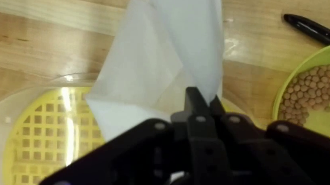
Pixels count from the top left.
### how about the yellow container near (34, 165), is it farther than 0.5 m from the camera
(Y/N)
N

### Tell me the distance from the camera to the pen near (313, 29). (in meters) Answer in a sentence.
The depth is 0.246 m.

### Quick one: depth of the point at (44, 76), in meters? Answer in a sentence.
It's about 0.274 m away.

